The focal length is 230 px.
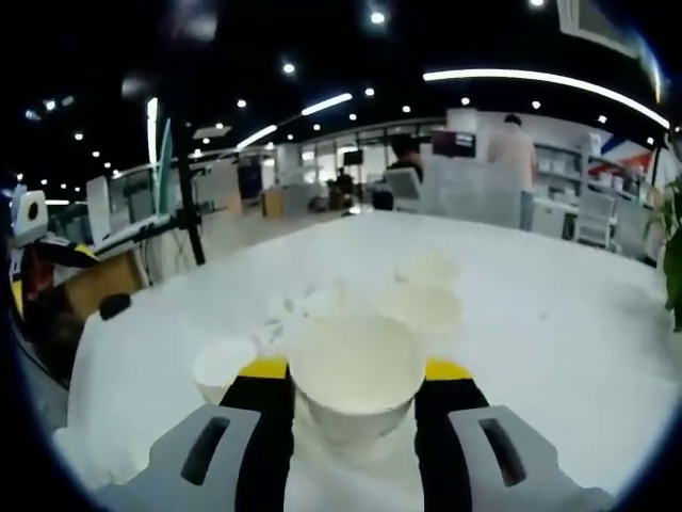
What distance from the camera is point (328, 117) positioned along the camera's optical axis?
5.119 m

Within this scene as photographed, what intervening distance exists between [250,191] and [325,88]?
3.467 m

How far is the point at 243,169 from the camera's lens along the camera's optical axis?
5.316m

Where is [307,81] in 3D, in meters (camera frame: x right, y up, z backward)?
(-0.785, 3.139, -3.012)

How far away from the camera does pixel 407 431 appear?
0.136 m

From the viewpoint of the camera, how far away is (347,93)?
3.348m

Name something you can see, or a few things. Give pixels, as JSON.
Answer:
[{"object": "white paper cup", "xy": [355, 374]}]

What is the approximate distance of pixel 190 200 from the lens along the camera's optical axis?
0.542m

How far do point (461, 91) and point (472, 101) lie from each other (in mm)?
439

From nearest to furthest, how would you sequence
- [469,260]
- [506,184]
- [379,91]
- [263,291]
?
[263,291]
[469,260]
[506,184]
[379,91]

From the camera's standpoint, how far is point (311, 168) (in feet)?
18.184

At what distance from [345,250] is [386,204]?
3996 mm

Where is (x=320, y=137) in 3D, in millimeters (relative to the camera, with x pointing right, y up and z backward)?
(-841, 3253, -5333)

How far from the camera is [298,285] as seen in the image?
1.276 ft

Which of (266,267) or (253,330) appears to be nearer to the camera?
(253,330)

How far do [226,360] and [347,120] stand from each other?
20.602ft

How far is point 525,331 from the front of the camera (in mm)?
218
